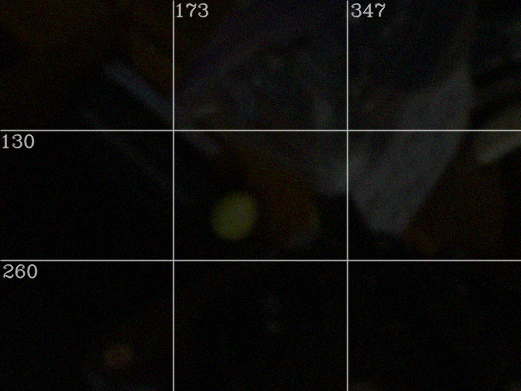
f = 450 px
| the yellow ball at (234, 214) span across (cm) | 5 |
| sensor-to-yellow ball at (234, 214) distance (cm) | 36 |
